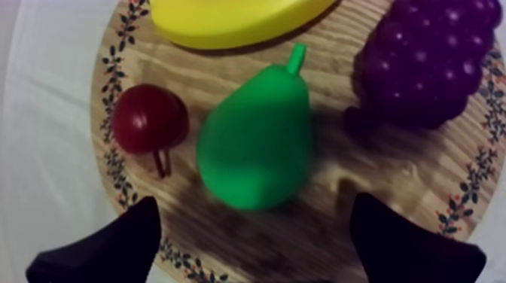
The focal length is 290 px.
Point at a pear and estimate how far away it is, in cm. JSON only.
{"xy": [256, 143], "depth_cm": 14.3}
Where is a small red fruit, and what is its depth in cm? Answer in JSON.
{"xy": [148, 119], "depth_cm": 18.1}
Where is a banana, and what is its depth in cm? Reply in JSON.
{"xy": [233, 19], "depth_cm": 16.4}
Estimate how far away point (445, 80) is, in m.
0.122
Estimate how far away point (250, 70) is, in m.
0.204
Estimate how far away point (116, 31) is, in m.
0.220
